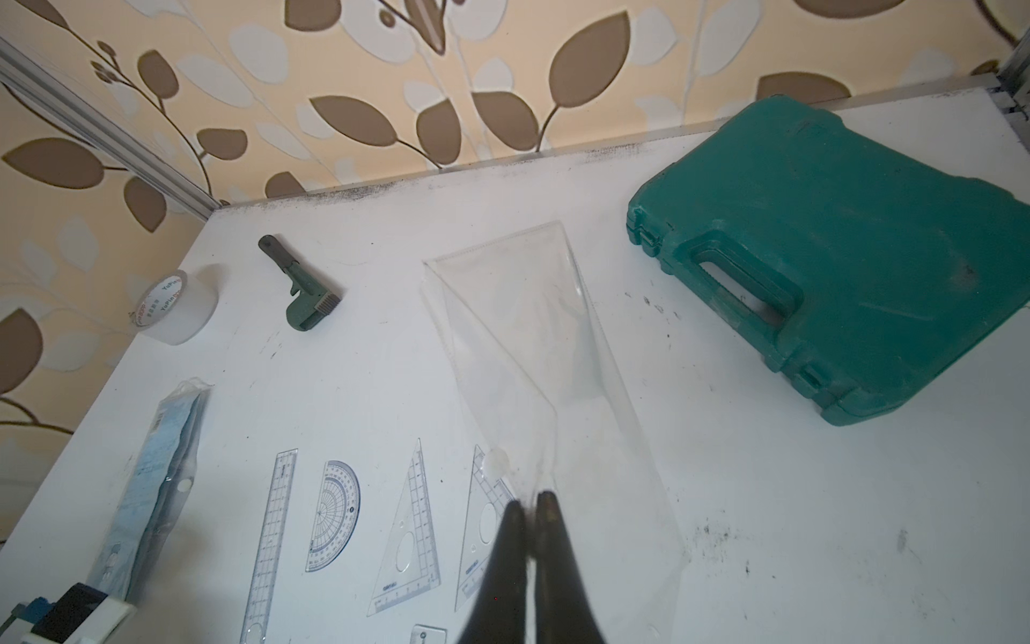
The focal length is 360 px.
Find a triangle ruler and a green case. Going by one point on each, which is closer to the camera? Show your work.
Triangle ruler: pixel (409, 569), depth ≈ 31.0 cm
Green case: pixel (881, 249), depth ≈ 26.2 cm
Depths: 26.2 < 31.0
Closer to the camera: green case
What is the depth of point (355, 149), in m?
0.551
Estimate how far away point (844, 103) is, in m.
0.419
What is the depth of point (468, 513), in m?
0.316
